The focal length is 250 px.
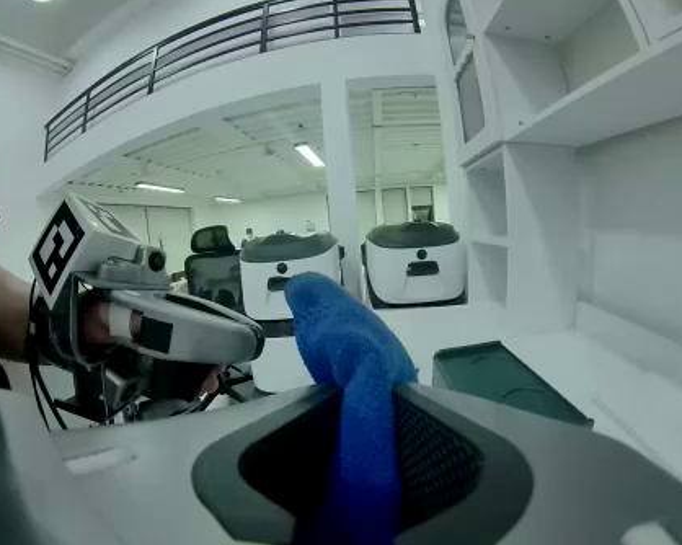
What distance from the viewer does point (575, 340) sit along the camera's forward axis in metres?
0.457

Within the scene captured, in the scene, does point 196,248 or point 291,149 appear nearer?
point 196,248

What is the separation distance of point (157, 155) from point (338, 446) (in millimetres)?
4598

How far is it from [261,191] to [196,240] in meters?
2.430

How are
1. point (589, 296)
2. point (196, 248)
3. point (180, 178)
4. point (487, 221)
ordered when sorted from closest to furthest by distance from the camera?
point (589, 296) → point (487, 221) → point (196, 248) → point (180, 178)

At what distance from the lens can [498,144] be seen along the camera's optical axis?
1.614 ft

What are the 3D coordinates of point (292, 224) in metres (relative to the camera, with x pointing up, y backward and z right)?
(0.767, -3.918, -0.778)

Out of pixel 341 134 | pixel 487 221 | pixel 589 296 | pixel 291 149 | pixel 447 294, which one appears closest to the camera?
pixel 589 296

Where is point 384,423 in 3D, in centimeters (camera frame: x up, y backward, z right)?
(-6.2, -9.2, 1.6)

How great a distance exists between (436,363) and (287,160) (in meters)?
3.850

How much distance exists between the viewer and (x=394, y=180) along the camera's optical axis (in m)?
3.668

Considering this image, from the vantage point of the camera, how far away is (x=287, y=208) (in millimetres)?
3881

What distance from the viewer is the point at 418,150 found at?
3.385 meters

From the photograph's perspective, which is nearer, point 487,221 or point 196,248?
point 487,221

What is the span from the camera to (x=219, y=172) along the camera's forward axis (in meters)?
3.813

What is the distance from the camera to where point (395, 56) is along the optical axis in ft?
5.299

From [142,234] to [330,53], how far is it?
4.954m

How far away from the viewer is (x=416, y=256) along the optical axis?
1.187m

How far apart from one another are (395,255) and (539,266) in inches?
29.13

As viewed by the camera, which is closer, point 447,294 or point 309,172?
point 447,294

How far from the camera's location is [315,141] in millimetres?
3290

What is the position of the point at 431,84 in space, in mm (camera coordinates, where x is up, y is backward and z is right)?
(1646, -1726, 749)

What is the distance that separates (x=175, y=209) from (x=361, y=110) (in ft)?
12.693
